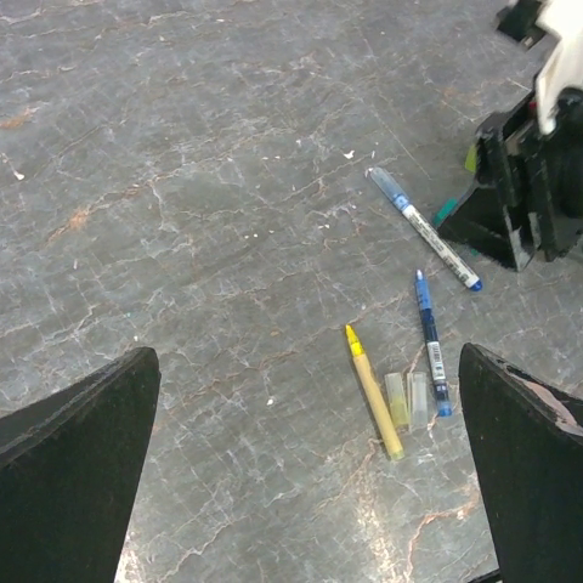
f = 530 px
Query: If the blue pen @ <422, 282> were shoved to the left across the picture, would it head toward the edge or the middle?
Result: the middle
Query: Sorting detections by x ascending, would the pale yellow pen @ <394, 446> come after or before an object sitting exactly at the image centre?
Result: after
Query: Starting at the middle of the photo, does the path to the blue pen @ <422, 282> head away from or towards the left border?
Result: away from
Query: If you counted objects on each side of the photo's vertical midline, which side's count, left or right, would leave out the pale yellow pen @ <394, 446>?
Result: left
